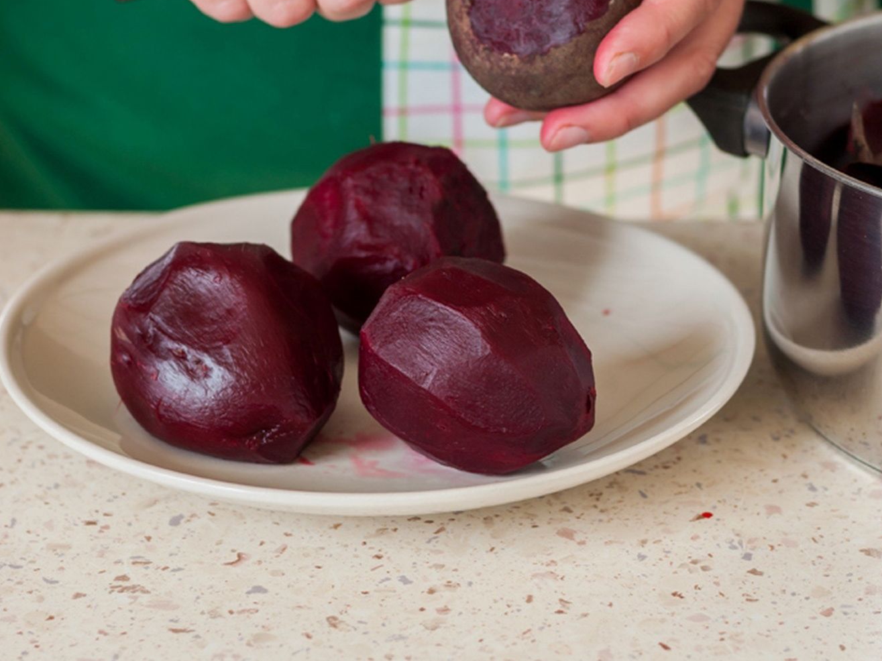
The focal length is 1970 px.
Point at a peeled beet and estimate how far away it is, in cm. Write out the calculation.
Pixel: (475, 367)
Edge pixels: (369, 322), (592, 417)
Span in the image = sqrt((592 - 369)**2 + (417 - 322)**2) = 242 px
Actual span ~ 7.3 cm
Depth = focal length * actual span / span in the image = 1970 * 7.3 / 242 = 59.4 cm
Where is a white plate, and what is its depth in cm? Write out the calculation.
Pixel: (361, 462)
Edge pixels: (0, 377), (754, 345)
Span in the image = sqrt((754 - 0)**2 + (377 - 345)**2) = 755 px
Actual span ~ 25.5 cm
Depth = focal length * actual span / span in the image = 1970 * 25.5 / 755 = 66.5 cm
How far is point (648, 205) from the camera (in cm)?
101.8
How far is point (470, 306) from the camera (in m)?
0.588
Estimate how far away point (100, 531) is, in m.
0.606
